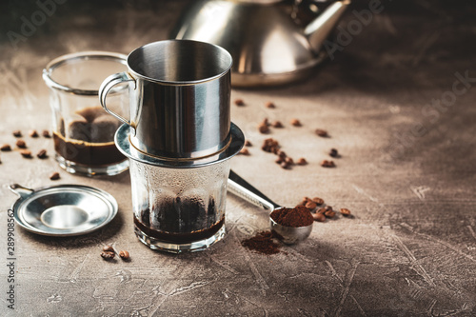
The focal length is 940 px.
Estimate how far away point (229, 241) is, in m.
0.657
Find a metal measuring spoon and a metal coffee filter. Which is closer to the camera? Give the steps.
Metal measuring spoon: pixel (268, 206), depth: about 67.8 cm
Metal coffee filter: pixel (177, 98), depth: about 58.5 cm
Depths: 58.5 < 67.8
Answer: metal coffee filter
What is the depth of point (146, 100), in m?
0.592
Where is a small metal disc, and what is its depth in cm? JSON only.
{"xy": [63, 209], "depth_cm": 67.2}
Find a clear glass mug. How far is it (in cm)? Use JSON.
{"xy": [86, 112], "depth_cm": 72.3}
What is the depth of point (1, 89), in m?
0.838
